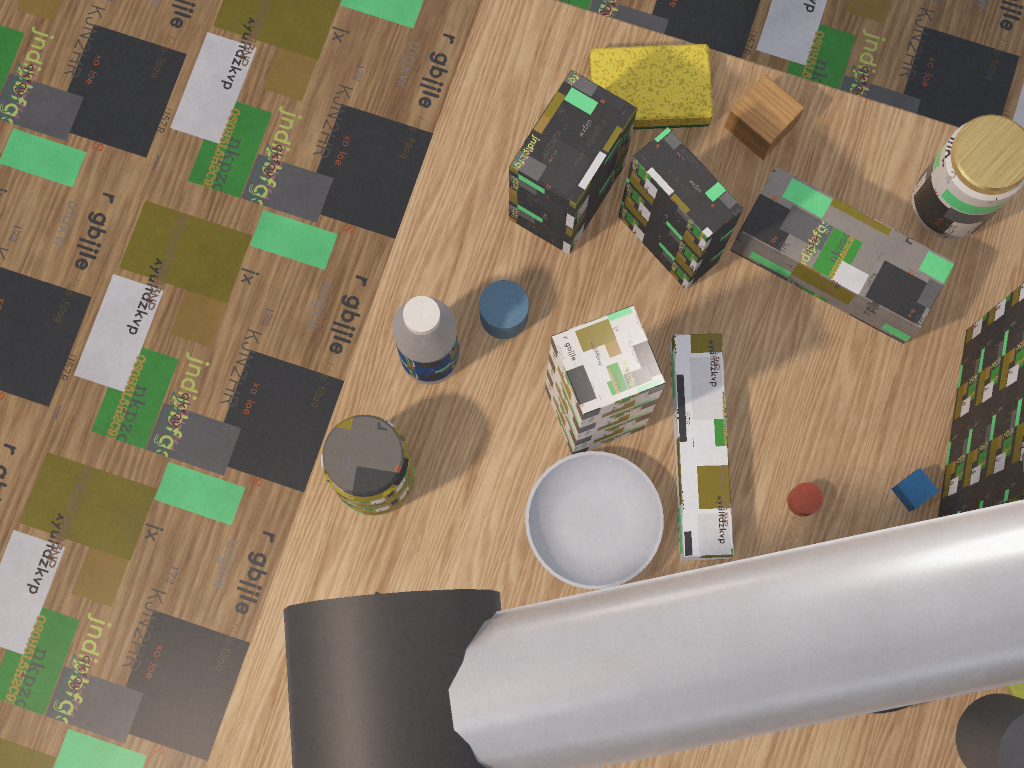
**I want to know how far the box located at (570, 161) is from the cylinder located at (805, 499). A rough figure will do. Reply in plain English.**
Going straight from the box located at (570, 161) to the cylinder located at (805, 499) covers 0.4 m.

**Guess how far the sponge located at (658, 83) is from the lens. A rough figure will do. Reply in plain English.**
The camera is separated from the sponge located at (658, 83) by 1.6 m.

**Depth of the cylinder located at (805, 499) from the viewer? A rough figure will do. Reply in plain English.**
By my estimate, the cylinder located at (805, 499) is 1.5 m from the camera.

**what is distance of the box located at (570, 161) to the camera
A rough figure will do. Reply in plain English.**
From the lens, the box located at (570, 161) is about 1.4 m away.

